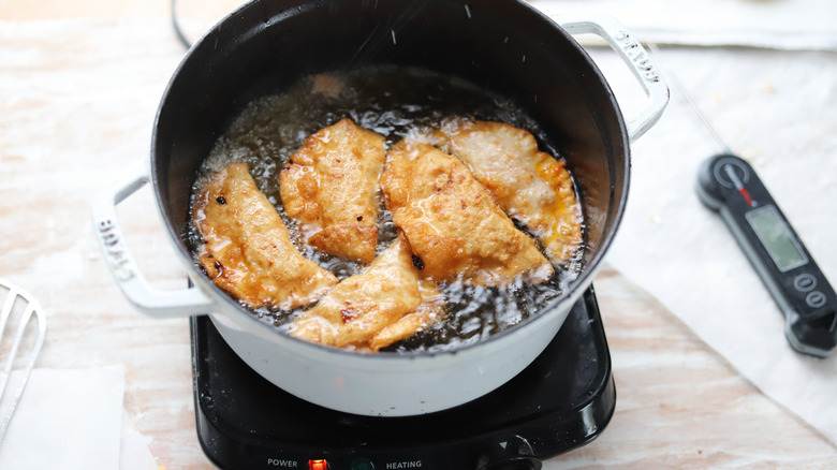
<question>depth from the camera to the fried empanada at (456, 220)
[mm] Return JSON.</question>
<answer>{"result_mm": 562}</answer>
